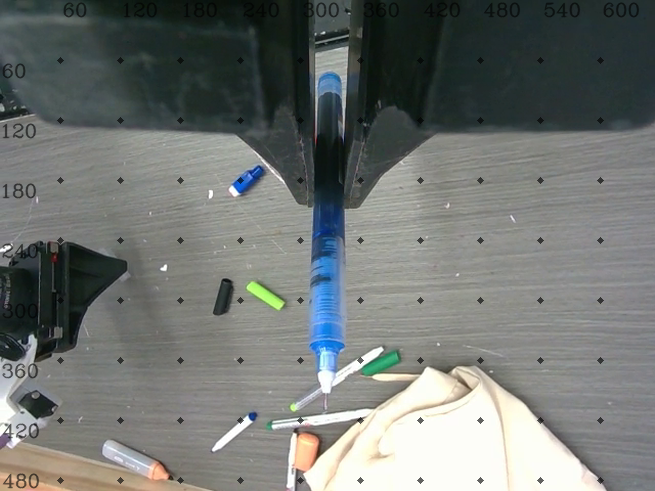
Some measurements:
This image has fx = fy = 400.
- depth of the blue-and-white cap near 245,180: 39.2 centimeters
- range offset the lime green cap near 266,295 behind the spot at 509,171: 7.0 centimeters
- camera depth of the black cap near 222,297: 43.0 centimeters
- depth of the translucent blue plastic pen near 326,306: 10.0 centimeters
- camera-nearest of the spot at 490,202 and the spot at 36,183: the spot at 490,202
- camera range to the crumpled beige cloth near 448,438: 35.3 centimeters
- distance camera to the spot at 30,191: 47.8 centimeters
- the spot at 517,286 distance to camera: 36.1 centimeters
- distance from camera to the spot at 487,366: 38.3 centimeters
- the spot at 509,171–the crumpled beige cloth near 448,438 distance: 24.0 centimeters
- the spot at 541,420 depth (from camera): 38.1 centimeters
